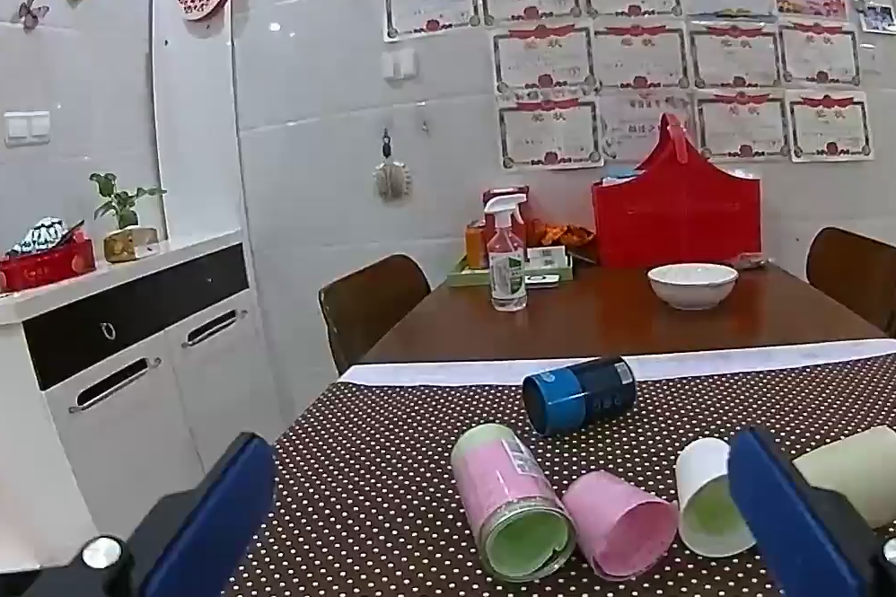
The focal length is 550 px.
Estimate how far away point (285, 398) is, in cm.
178.5
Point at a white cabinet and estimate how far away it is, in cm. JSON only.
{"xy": [136, 343], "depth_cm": 113.0}
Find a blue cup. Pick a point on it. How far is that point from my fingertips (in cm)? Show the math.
Where the fingertips would meet: pixel (498, 423), depth: about 13.1 cm
Blue cup: pixel (577, 394), depth: about 55.6 cm
Forward = object depth - fingertip depth = 55.6 - 13.1 = 42.5 cm
Right of the fingertips: about 8.0 cm
Down from the fingertips: about 8.3 cm
Total distance = sqrt(forward^2 + right^2 + down^2) = sqrt(42.5^2 + 8.0^2 + 8.3^2) = 44.0 cm
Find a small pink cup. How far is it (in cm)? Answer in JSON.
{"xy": [622, 524], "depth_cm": 35.2}
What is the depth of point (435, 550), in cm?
39.6
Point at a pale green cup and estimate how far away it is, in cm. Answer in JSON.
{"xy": [858, 473], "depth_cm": 31.8}
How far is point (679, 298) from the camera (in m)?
0.939
